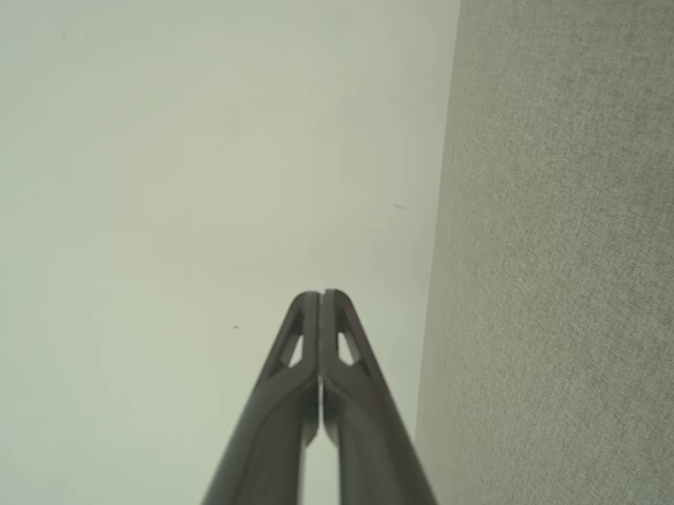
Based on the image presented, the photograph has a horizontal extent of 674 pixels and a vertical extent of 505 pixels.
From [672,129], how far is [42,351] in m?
0.615

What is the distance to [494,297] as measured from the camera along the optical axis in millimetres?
331

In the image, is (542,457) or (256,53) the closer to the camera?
(542,457)

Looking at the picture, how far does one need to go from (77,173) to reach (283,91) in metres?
0.230

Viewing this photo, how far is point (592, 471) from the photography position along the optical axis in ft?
0.683

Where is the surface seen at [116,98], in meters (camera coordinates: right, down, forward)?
(-0.221, -0.154, 0.482)

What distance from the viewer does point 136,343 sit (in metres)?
0.548

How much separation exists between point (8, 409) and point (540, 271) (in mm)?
623

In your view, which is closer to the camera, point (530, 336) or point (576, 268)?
point (576, 268)

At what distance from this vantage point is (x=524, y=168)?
0.286m

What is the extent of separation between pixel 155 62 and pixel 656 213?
1.511 ft

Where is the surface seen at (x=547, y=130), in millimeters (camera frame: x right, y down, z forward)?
(113, -66, 259)

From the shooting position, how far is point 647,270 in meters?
0.180

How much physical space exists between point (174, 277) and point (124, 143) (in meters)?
0.150

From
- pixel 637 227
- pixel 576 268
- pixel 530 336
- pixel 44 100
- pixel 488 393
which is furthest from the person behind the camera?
pixel 44 100

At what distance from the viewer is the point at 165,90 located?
0.487m

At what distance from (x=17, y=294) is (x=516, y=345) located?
0.524 m

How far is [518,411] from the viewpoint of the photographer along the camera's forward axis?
0.285m

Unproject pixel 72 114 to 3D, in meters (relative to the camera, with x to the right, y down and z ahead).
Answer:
(-0.265, -0.138, 0.480)

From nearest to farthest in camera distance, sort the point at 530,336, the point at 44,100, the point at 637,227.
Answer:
the point at 637,227, the point at 530,336, the point at 44,100

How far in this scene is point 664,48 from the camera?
0.176 metres

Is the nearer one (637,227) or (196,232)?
(637,227)

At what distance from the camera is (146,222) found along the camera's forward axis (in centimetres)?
51.5
